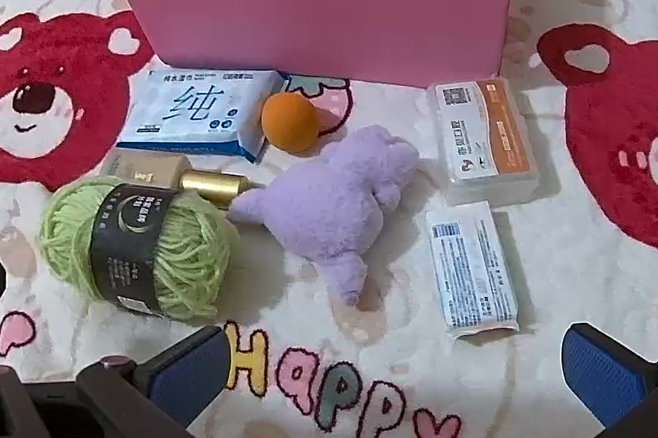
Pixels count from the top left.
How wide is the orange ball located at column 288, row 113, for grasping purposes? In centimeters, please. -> 4 cm
